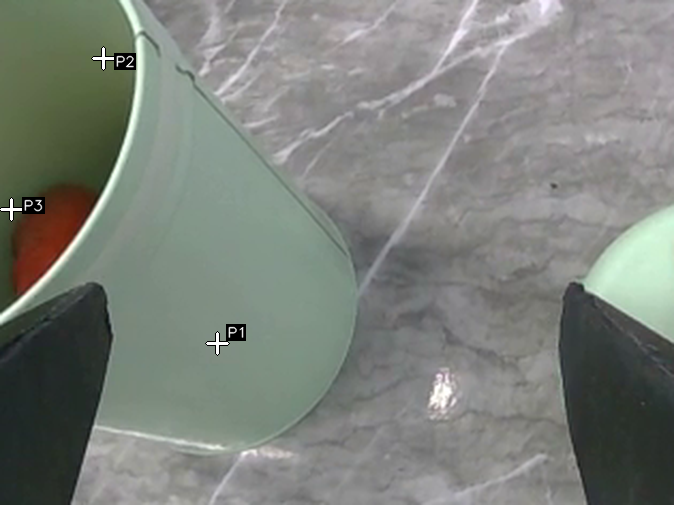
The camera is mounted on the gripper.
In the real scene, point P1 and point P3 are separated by 10 cm, point to point.
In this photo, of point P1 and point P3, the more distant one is point P3.
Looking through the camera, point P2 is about 24 cm away.
